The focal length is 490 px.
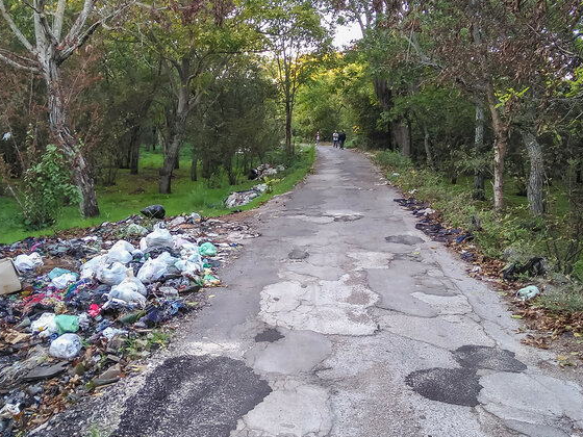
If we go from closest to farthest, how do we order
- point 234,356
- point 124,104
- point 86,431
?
point 86,431
point 234,356
point 124,104

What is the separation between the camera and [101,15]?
42.9 feet

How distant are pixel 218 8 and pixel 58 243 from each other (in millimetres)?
6523

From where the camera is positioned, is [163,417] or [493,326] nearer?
[163,417]

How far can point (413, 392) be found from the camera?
4.02 metres

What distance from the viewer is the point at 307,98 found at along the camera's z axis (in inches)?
1649

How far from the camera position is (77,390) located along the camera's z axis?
4069mm

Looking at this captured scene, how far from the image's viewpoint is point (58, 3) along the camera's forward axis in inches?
483

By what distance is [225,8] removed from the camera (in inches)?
501

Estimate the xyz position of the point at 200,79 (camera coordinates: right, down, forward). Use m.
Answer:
(-3.79, -5.75, 20.25)

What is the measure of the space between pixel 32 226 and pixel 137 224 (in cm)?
412

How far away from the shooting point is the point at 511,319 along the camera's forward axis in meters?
5.60

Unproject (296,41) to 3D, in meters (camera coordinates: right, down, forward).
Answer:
(0.22, -9.33, 26.00)

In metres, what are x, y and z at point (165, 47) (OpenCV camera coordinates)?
(-4.93, -6.65, 18.97)

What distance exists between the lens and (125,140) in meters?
23.7

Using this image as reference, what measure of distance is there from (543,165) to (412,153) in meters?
14.1

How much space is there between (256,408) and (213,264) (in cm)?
406

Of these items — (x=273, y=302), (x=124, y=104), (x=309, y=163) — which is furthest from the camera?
(x=309, y=163)

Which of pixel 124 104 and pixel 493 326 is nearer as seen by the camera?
pixel 493 326

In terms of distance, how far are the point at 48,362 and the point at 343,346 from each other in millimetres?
2814

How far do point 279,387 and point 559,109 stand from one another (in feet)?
26.1

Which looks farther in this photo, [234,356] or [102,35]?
[102,35]

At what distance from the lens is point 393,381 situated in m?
4.20
